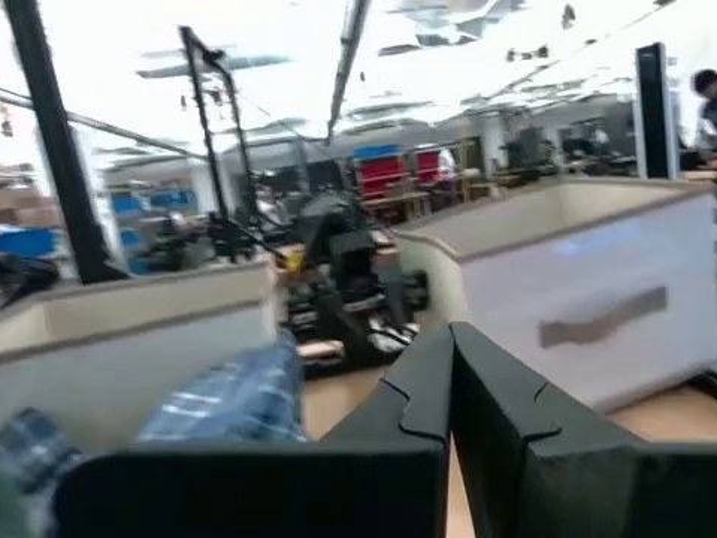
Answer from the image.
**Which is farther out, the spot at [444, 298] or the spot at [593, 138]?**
I think the spot at [593, 138].

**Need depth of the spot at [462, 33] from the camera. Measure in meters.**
I'd estimate 5.37m.

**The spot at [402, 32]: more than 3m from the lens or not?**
Yes

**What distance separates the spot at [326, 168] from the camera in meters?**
I'd say 5.28m.

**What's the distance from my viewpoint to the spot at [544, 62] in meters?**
It's about 5.42m away.

